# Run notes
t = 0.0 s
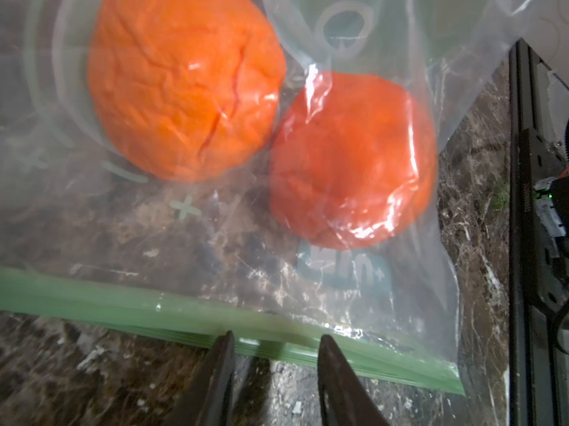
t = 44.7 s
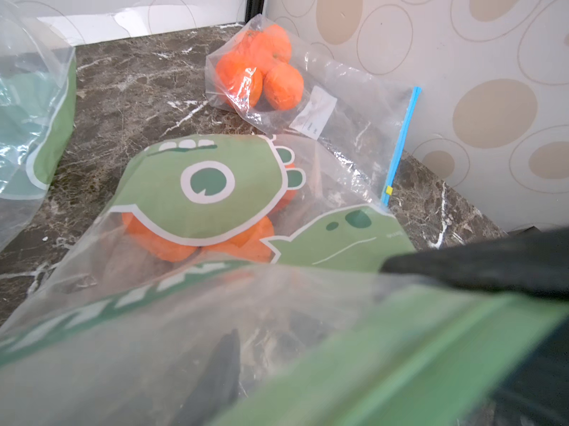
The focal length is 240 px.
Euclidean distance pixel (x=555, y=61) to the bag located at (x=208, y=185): 48.9 centimeters
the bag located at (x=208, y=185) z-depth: 20.8 centimeters
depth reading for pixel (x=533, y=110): 37.8 centimeters
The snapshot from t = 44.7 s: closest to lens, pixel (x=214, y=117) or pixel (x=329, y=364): Pixel (x=329, y=364)
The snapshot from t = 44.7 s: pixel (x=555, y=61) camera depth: 34.3 centimeters
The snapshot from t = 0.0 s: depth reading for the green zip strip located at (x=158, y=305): 9.8 centimeters
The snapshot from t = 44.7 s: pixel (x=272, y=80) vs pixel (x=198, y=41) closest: Pixel (x=272, y=80)
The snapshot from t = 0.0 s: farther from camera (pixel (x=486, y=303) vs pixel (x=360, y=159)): Pixel (x=486, y=303)
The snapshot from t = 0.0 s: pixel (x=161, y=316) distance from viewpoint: 9.7 centimeters
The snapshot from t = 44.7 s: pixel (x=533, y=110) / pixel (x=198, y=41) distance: 57.6 centimeters
